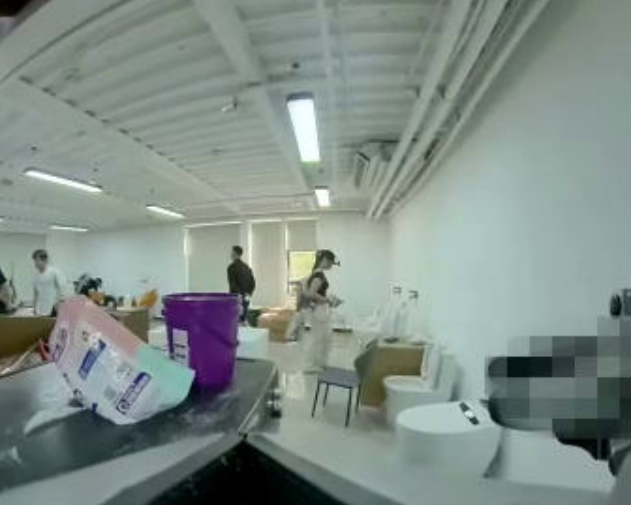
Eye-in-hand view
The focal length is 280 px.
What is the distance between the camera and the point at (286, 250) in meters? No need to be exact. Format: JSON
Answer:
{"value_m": 4.6}
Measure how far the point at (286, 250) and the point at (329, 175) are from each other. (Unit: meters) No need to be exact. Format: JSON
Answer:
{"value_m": 1.3}
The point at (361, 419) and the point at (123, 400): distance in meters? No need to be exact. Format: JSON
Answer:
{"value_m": 2.4}
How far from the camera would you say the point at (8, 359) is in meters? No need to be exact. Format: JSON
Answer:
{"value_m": 0.5}
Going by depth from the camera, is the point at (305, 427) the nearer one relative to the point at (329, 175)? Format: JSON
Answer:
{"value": true}
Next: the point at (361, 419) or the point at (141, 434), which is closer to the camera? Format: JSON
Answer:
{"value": "point at (141, 434)"}
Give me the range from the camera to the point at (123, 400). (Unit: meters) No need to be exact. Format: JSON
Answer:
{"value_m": 0.3}
